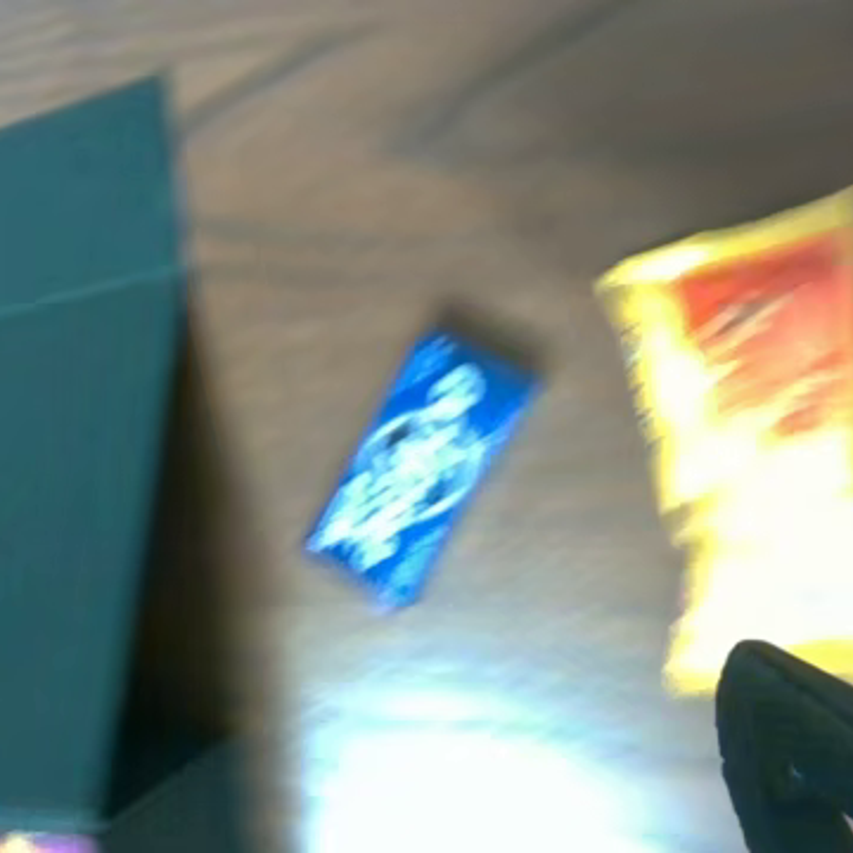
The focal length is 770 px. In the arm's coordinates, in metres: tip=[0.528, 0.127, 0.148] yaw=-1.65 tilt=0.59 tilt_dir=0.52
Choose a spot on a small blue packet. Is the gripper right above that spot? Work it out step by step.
Small blue packet: pixel (441, 427)
Spot straight below the gripper: (510, 561)
Offset right in the image ~ -0.017 m
Offset up in the image ~ 0.041 m
Image right, in the arm's axes = (cos(yaw), sin(yaw)) = (cos(-1.65), sin(-1.65)) = (-0.079, -0.997)
Image up, in the arm's axes = (-sin(yaw), cos(yaw)) = (0.997, -0.079)
Move = offset right * image right + offset up * image up = -0.017 * (-0.079, -0.997) + 0.041 * (0.997, -0.079) = (0.042, 0.014) m
New position = tip + move = (0.528, 0.127) + (0.042, 0.014) = (0.570, 0.141) m
Distance to move = sqrt(0.042**2 + 0.014**2) = 0.044 m
Lined up (within 0.02 m)? 0.044 >= 0.02, so no
